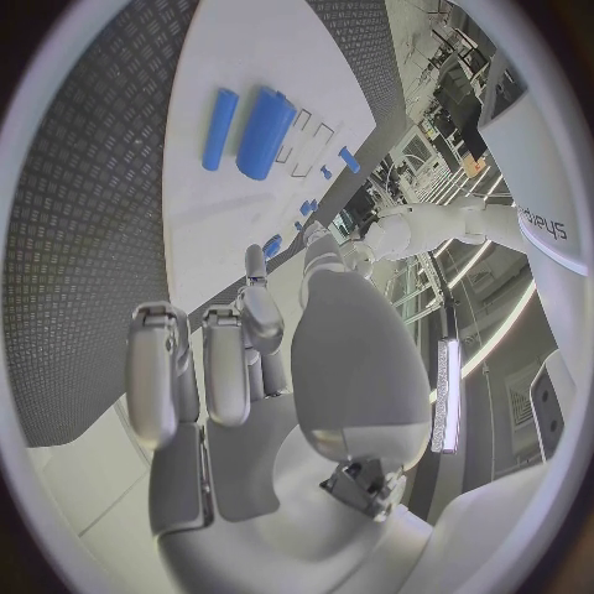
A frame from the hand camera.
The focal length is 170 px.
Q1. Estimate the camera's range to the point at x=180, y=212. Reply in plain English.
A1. The range from the camera to the point at x=180, y=212 is 13.1 cm.

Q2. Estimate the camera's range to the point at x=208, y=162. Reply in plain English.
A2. The range from the camera to the point at x=208, y=162 is 10.4 cm.

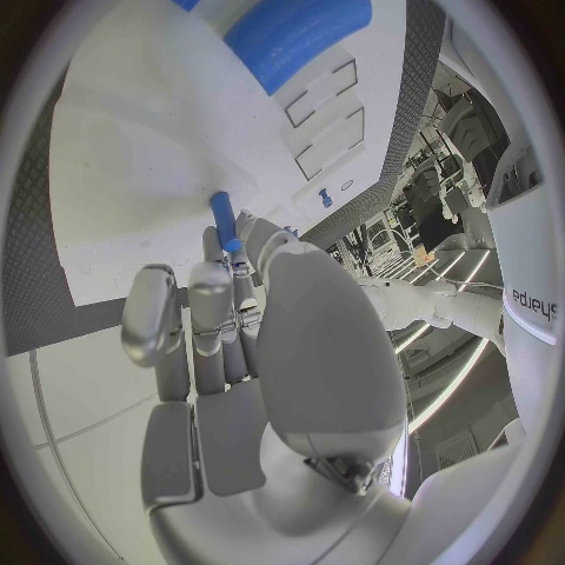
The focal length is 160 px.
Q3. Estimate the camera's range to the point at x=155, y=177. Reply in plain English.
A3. The range from the camera to the point at x=155, y=177 is 8.3 cm.

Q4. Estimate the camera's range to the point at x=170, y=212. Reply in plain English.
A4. The range from the camera to the point at x=170, y=212 is 11.7 cm.

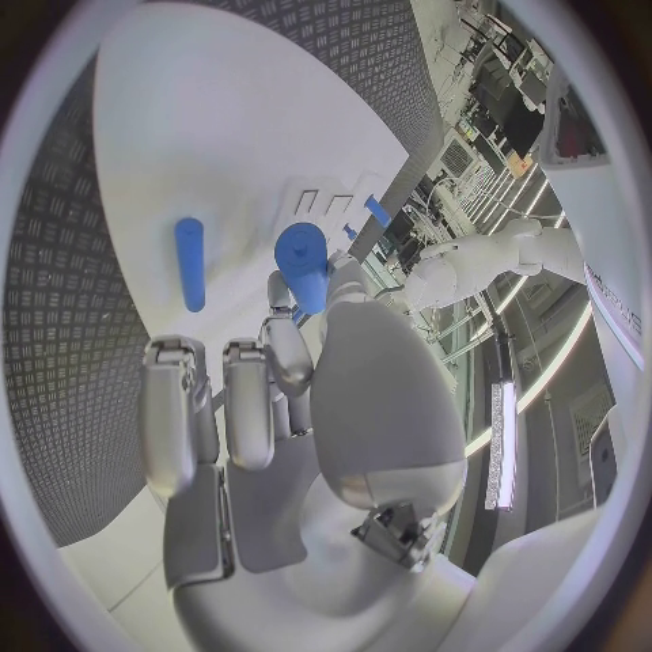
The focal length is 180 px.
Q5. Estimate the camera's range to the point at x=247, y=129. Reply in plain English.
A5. The range from the camera to the point at x=247, y=129 is 6.6 cm.

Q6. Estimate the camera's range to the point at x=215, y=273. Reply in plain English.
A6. The range from the camera to the point at x=215, y=273 is 12.0 cm.

